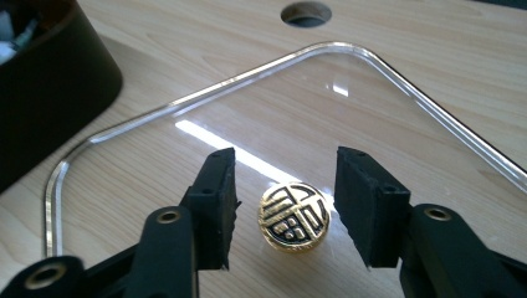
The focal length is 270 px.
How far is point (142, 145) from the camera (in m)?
0.188
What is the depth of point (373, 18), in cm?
25.1
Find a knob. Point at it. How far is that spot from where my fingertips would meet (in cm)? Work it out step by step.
Where the fingertips would meet: at (284, 164), depth ≈ 11.2 cm
Knob: at (293, 215), depth ≈ 12.5 cm
Ahead = object depth − fingertip depth = 12.5 − 11.2 = 1.3 cm
Right of the fingertips ≈ 0.5 cm
Down from the fingertips ≈ 2.4 cm
Straight-line distance = √(ahead² + right² + down²) = √(1.3² + 0.5² + 2.4²) = 2.8 cm
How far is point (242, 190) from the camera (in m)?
0.162
